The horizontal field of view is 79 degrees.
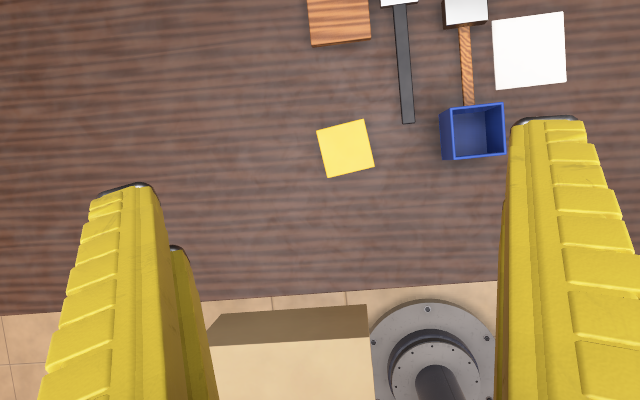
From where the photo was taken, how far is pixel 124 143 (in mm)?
639

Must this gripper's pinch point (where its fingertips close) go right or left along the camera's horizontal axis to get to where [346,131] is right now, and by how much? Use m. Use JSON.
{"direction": "right", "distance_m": 0.036}

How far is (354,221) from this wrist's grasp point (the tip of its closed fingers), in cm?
47.5

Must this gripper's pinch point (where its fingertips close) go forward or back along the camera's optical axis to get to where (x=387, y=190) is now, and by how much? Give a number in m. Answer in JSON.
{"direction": "forward", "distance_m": 0.462}

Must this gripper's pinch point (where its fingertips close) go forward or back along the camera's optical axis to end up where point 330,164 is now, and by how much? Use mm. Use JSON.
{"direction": "forward", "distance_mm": 458}

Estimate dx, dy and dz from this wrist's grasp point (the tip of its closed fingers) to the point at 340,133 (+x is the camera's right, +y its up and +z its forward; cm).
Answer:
(2.7, 10.2, 45.2)

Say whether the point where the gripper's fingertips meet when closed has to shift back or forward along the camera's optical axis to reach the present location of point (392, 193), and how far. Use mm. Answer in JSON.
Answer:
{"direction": "forward", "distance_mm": 462}

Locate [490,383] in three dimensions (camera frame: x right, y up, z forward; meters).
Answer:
(0.650, -0.700, 1.492)

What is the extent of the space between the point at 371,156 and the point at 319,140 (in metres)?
0.084

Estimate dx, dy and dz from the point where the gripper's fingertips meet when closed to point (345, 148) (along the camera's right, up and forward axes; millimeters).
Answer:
(34, 79, 454)

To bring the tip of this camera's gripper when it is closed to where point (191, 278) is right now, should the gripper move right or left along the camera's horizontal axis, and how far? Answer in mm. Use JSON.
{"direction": "left", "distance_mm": 53}

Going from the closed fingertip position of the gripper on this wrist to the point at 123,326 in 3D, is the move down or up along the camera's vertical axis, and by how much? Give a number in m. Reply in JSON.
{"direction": "down", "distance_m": 0.026}

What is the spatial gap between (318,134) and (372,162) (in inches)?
3.68

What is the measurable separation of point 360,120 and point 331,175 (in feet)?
0.310

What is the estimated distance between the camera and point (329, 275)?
2.067ft

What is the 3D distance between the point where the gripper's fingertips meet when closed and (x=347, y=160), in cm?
46.1

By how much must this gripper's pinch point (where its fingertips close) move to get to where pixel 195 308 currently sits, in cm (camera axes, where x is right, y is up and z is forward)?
(-4.6, -3.6, -1.8)

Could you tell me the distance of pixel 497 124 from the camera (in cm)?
53.3

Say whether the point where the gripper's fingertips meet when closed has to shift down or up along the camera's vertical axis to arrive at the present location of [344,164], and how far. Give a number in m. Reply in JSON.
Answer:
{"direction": "up", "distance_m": 0.055}

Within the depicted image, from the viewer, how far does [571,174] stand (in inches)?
3.80
